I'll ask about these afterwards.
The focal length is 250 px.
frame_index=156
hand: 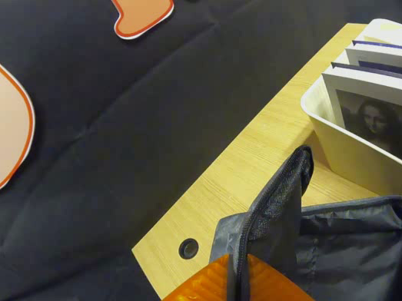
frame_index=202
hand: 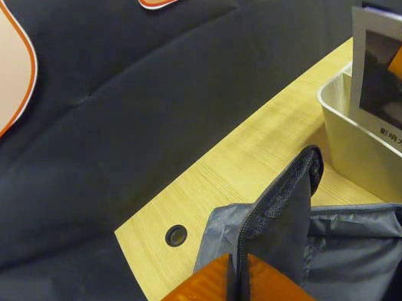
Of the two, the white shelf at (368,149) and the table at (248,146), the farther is the table.
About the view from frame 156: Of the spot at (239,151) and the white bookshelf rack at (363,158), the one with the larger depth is the spot at (239,151).
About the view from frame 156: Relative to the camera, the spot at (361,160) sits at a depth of 0.327 m.
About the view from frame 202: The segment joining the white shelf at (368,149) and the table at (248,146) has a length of 0.325 m.
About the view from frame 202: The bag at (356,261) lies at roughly 0.265 m from the camera.
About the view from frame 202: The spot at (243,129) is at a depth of 0.652 m.
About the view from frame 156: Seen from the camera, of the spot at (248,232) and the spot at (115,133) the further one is the spot at (115,133).
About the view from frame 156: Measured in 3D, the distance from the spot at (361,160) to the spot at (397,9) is 0.860 m.
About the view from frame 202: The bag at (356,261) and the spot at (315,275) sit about 0.066 m from each other.
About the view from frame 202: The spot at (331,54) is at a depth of 0.708 m.
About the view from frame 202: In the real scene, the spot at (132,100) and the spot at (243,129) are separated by 0.332 m, point to point.
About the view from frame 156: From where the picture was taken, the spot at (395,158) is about 0.244 m away.
